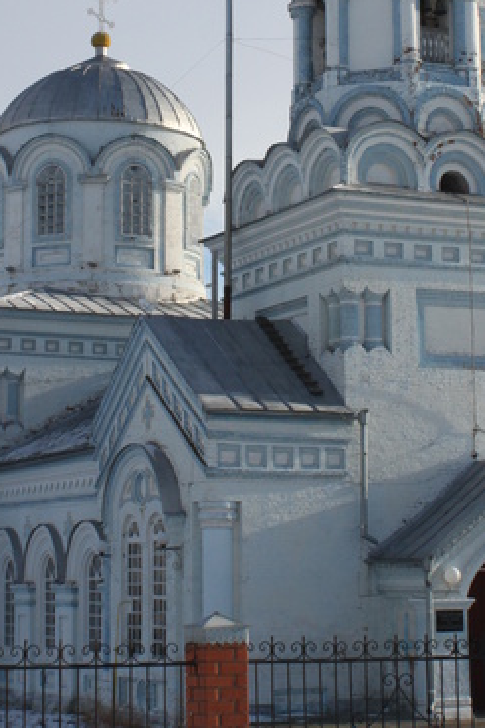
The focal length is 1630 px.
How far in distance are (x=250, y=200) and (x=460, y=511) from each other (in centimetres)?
573

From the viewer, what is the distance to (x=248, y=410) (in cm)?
1876

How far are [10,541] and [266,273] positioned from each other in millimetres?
5619

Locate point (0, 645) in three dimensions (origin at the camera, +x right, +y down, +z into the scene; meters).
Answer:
(-3.44, 3.99, 23.68)

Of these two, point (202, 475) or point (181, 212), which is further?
point (181, 212)

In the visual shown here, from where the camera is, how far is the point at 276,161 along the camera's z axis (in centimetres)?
2157

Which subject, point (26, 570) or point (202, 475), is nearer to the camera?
point (202, 475)

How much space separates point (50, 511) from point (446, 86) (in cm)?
785

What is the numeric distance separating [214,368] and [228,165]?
12.4 feet

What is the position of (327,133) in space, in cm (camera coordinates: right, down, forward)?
(108, -292, 2047)

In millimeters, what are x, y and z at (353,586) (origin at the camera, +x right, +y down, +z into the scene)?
(1290, 2576, 19325)

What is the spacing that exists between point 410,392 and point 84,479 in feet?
14.8

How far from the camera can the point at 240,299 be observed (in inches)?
881

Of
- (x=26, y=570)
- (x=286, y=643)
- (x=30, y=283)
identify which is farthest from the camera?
(x=30, y=283)

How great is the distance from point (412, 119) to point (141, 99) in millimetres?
8635

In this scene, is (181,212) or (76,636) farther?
(181,212)

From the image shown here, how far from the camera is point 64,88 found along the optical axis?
92.0 ft

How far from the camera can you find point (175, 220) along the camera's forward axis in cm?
2811

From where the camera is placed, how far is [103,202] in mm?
27382

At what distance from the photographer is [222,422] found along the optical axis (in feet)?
61.4

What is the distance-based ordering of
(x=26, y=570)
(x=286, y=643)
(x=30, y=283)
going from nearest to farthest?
(x=286, y=643) → (x=26, y=570) → (x=30, y=283)

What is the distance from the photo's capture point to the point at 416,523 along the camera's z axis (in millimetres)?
19508

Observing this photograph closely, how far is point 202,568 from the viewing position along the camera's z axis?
18.5 m
